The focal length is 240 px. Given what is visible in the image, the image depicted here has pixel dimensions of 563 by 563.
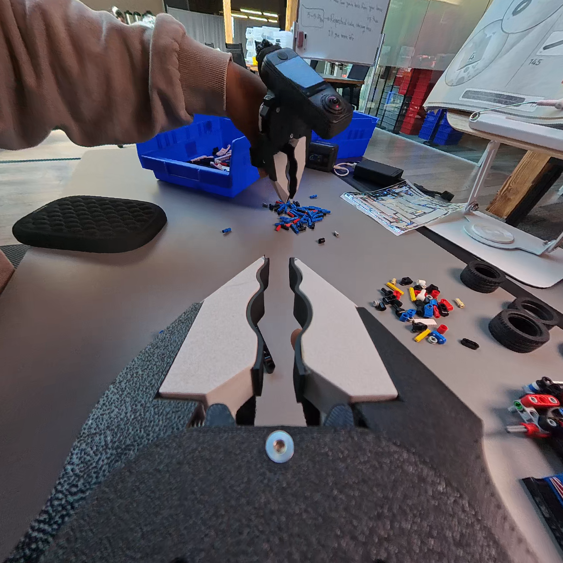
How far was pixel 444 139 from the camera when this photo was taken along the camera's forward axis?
3919mm

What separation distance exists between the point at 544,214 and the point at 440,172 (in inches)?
43.88

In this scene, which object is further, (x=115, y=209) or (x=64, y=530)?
(x=115, y=209)

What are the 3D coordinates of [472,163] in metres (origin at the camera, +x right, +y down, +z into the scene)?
(2.655, -1.647, 3.287)

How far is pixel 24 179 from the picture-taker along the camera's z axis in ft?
6.403

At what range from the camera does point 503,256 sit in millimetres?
374

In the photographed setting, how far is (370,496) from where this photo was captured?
43 mm

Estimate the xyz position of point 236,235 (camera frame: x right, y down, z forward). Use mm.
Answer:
(-70, -71, 370)

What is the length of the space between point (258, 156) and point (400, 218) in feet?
0.927

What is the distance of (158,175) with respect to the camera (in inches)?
18.95

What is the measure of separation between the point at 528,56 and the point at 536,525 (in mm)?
509

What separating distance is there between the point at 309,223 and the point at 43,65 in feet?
1.148

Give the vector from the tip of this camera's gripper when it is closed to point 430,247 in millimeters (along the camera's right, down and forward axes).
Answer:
(242, -40, 230)

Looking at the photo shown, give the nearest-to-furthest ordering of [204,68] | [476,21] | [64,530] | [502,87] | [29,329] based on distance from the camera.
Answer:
[64,530], [29,329], [204,68], [502,87], [476,21]

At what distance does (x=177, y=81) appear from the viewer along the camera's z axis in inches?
10.72

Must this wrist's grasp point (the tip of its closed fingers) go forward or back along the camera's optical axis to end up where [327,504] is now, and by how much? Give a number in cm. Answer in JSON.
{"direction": "back", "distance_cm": 11.1}

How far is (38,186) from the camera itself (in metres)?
1.875

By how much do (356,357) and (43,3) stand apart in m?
0.405

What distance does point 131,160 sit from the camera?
0.576m

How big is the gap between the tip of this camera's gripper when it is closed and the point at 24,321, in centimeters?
27.2

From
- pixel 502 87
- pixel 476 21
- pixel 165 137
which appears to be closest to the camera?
pixel 502 87

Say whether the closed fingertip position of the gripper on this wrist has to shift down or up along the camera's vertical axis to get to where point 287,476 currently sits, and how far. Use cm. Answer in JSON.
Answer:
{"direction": "down", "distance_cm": 5.2}

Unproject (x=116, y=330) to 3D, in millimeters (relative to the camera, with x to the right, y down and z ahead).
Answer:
(-163, 49, 234)

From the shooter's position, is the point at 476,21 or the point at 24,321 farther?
the point at 476,21

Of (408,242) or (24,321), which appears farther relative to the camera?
(408,242)

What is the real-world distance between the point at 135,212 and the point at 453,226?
0.545 metres

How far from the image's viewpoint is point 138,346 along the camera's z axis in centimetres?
22.3
